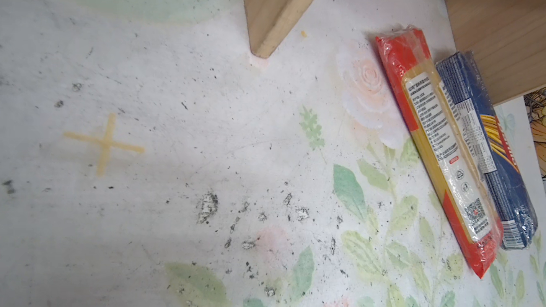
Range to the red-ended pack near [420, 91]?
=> 0.278 m
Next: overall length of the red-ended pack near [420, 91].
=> 0.275 m
